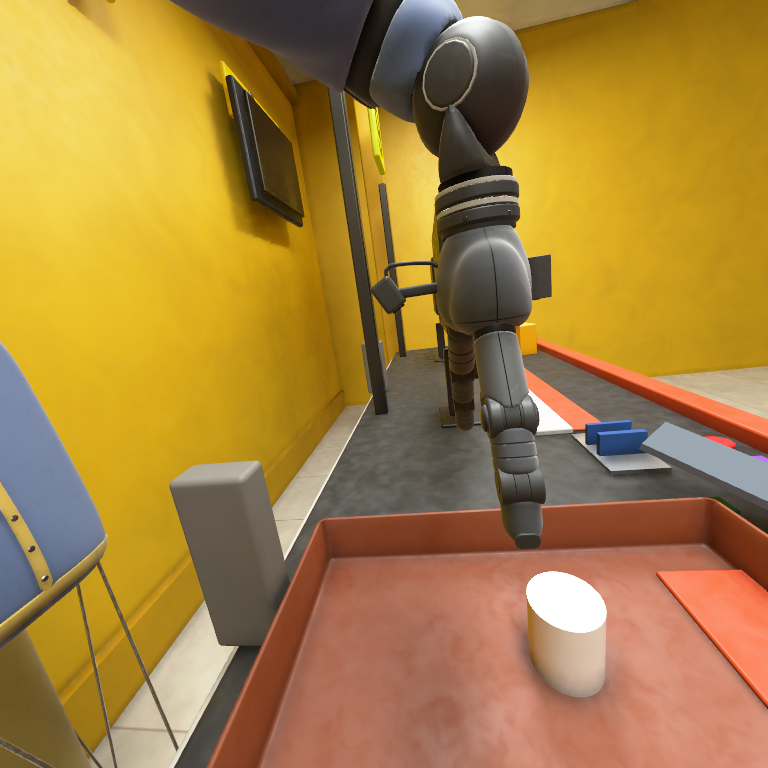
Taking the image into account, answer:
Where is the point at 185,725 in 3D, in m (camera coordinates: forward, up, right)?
(1.222, -1.243, -0.723)

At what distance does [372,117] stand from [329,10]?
292.3 cm

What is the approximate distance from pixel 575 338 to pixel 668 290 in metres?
1.15

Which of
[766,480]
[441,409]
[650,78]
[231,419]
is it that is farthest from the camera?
[650,78]

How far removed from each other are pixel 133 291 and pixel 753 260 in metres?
6.03

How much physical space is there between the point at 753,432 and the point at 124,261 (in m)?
2.39

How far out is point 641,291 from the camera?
4.12m

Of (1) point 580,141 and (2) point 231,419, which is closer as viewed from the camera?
(2) point 231,419

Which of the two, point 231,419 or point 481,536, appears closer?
point 481,536

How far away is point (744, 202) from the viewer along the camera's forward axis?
12.385 feet

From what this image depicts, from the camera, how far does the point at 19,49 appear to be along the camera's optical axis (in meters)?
1.22

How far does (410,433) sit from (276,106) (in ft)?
13.46

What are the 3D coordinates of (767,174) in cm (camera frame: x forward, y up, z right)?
(368.8, 230.3, 421.5)

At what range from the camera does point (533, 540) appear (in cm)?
19.7

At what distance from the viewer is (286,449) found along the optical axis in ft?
9.79

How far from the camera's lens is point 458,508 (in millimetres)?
814

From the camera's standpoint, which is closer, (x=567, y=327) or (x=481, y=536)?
(x=481, y=536)

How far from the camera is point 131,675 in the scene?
1342 mm

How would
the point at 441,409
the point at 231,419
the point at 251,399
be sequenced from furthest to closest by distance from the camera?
1. the point at 251,399
2. the point at 231,419
3. the point at 441,409

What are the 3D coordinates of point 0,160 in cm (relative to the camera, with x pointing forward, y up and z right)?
(113.0, 75.3, -129.1)

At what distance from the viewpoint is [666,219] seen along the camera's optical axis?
3.90 metres

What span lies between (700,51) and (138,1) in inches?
201.71

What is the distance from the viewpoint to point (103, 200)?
1.49m
